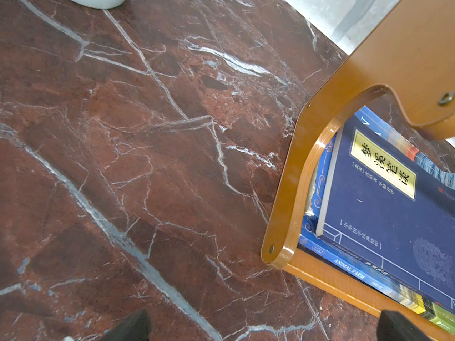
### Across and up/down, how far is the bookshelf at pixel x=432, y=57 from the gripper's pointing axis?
right: 0.089 m, then up: 0.088 m

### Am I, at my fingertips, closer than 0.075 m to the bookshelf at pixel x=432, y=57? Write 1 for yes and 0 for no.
0

